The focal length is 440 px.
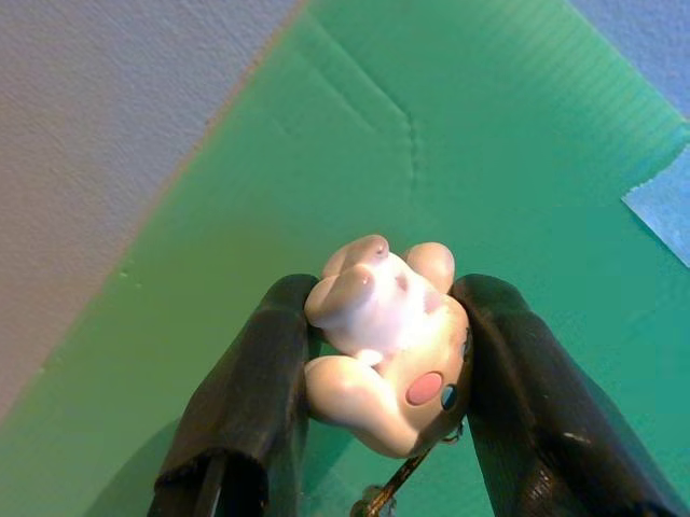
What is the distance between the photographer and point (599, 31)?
0.323 ft

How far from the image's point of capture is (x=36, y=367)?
158 mm

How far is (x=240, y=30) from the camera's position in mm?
111

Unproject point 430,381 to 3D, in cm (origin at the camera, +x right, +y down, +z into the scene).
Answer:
(1.4, 2.1, 7.6)

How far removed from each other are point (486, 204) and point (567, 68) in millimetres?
33

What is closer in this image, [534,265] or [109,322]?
[534,265]

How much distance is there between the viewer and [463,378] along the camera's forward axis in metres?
0.08

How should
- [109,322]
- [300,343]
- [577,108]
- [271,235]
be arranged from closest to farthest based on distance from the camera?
[300,343], [577,108], [271,235], [109,322]

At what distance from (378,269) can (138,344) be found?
0.329 ft

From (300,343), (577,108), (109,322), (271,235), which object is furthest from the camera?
(109,322)

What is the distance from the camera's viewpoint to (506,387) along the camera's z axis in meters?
0.07

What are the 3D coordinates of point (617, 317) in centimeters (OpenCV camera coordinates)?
(6.5, 1.4, 10.7)

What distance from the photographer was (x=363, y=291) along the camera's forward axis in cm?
7.4

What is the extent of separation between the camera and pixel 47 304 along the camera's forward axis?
150 mm

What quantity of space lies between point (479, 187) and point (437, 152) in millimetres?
13

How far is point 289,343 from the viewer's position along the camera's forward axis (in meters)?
0.07

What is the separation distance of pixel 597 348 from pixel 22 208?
176 millimetres

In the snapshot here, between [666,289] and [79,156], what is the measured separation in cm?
16.4

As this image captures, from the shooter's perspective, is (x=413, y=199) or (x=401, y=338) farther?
(x=413, y=199)

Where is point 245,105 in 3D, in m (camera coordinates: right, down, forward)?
(-0.027, -0.040, 0.114)

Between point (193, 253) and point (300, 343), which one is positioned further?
point (193, 253)

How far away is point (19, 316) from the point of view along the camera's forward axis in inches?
6.07

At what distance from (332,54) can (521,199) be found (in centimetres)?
5.6
